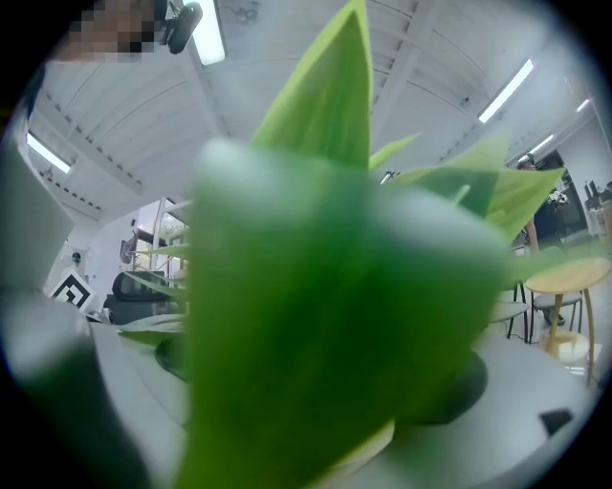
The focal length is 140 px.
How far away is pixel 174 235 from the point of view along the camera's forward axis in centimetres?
116.3

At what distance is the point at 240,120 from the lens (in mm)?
1347

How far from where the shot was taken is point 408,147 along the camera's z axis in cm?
199.9

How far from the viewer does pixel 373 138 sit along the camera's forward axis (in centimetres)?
165.8

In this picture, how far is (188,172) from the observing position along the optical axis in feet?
5.901

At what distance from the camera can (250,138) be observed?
64.53 inches

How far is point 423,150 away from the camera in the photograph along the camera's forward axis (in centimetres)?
202.1

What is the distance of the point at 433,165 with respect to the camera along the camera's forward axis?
7.878 ft
